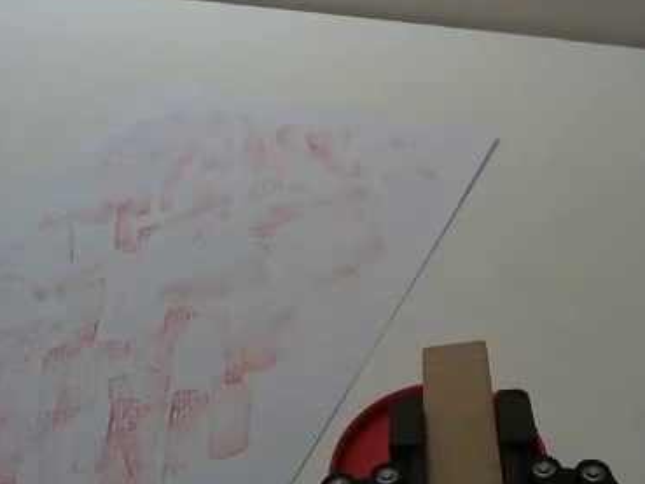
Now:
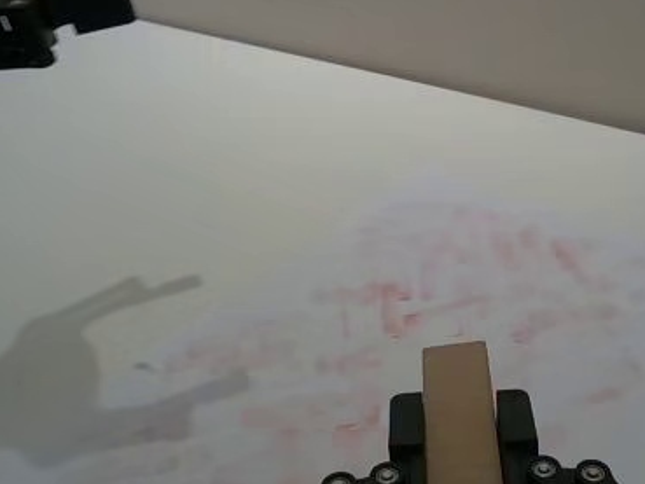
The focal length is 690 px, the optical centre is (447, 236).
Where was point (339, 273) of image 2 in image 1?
[70, 198]
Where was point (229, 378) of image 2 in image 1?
out of view
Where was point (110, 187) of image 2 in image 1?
out of view
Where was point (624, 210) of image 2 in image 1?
[386, 97]
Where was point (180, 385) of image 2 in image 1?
out of view
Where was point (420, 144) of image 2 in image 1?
[177, 58]
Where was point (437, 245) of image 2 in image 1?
[183, 156]
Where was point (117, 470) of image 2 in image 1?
out of view
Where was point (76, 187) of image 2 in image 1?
out of view
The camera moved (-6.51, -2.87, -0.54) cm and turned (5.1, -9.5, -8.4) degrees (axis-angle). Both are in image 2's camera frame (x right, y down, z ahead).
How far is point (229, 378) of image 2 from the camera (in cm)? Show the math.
Same point in image 1: out of view, so can't triangulate
Depth by eye ≈ 29.1 cm
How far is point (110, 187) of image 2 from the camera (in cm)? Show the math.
Same point in image 1: out of view, so can't triangulate
Depth by eye ≈ 42.6 cm
